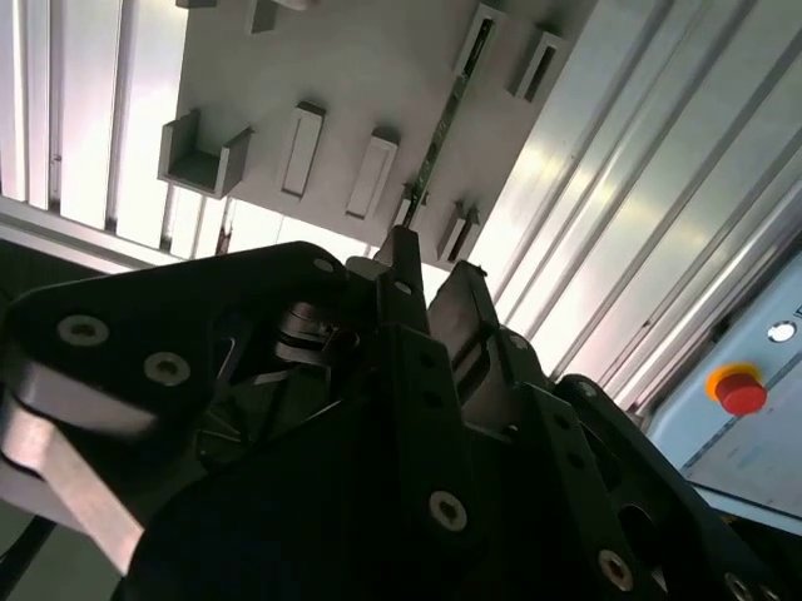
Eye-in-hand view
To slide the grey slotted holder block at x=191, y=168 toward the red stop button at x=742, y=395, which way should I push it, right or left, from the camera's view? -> right
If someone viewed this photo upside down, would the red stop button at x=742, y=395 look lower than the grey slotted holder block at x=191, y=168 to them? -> no
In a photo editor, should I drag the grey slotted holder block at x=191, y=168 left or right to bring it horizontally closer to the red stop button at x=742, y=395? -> right
